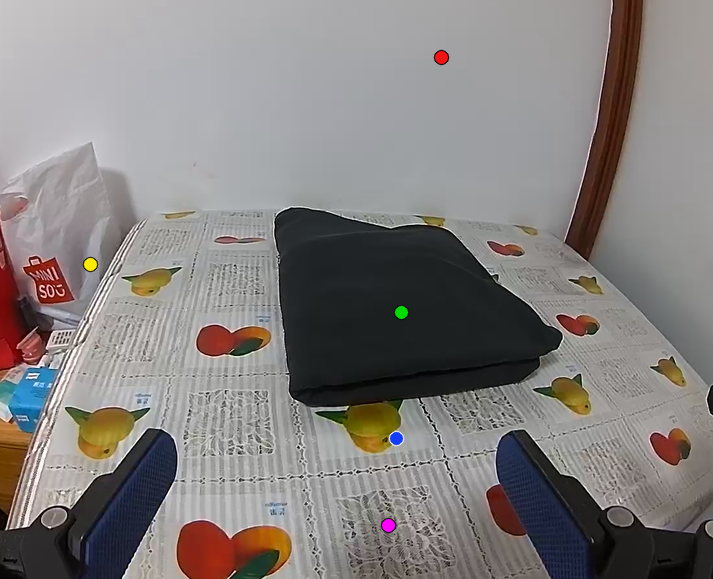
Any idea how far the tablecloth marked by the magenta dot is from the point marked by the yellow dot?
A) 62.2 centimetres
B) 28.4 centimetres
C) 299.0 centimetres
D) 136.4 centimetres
A) 62.2 centimetres
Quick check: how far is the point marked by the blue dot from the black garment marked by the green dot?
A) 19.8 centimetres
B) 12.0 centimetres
B) 12.0 centimetres
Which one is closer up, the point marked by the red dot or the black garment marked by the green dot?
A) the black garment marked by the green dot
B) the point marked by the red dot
A) the black garment marked by the green dot
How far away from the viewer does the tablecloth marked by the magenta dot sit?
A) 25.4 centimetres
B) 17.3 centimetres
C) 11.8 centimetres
A) 25.4 centimetres
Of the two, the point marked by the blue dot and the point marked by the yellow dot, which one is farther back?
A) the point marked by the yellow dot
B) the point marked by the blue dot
A) the point marked by the yellow dot
